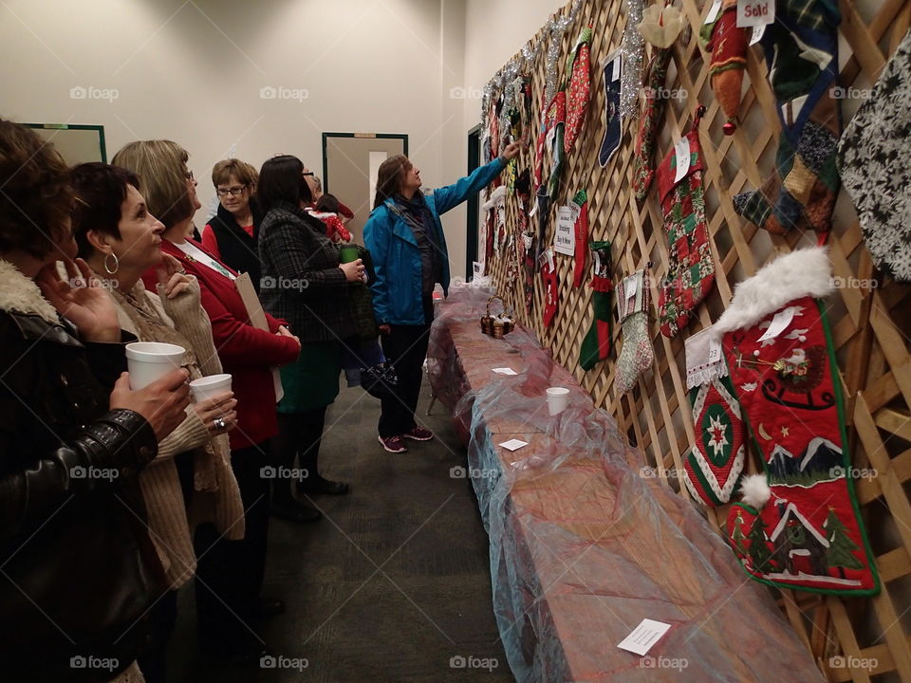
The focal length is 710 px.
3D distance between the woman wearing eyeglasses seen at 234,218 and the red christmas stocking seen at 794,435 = 2.211m
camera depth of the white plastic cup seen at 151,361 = 1.051m
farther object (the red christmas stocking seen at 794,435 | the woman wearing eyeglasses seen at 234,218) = the woman wearing eyeglasses
